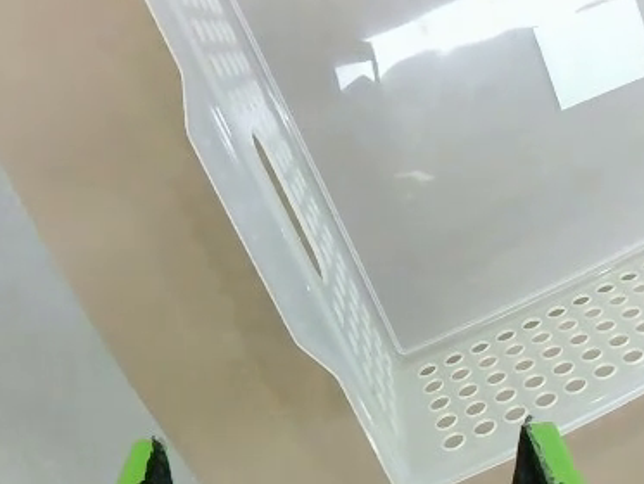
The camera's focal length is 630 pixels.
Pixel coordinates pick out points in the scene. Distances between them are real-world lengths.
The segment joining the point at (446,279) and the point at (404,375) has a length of 4.5 cm.
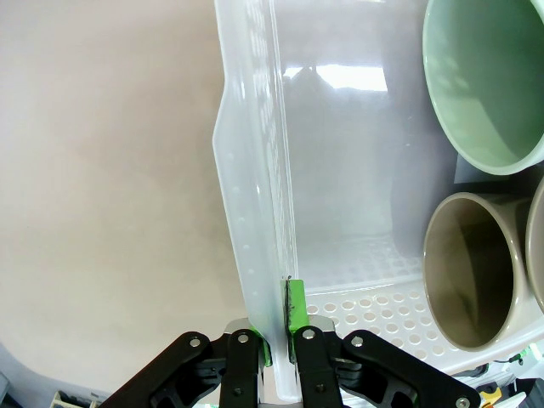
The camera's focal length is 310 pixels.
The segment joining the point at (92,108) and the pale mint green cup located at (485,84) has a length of 22.7 cm.
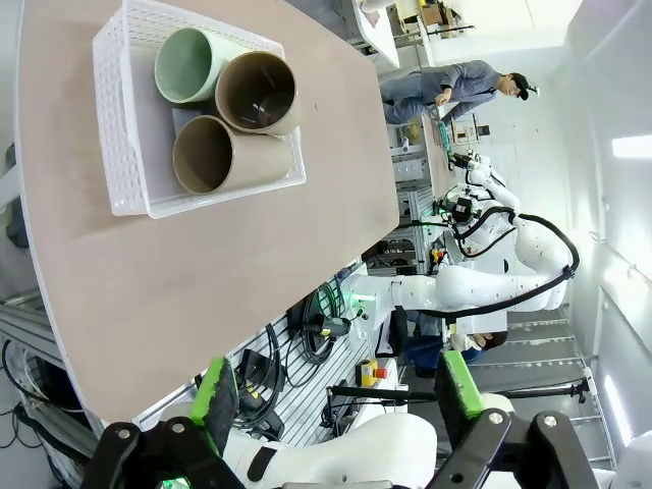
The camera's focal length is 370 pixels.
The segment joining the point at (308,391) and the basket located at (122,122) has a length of 79.5 cm.
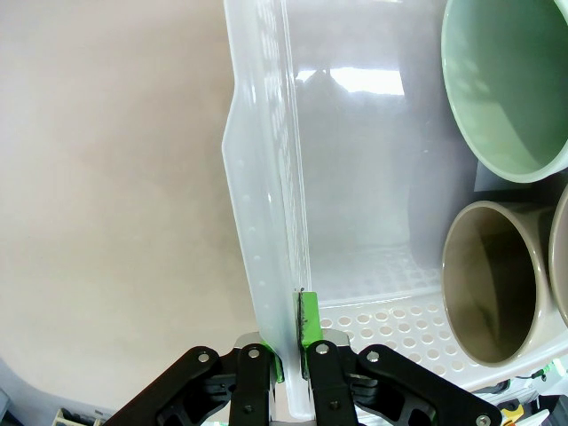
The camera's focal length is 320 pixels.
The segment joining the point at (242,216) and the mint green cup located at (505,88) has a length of 16.2 cm.
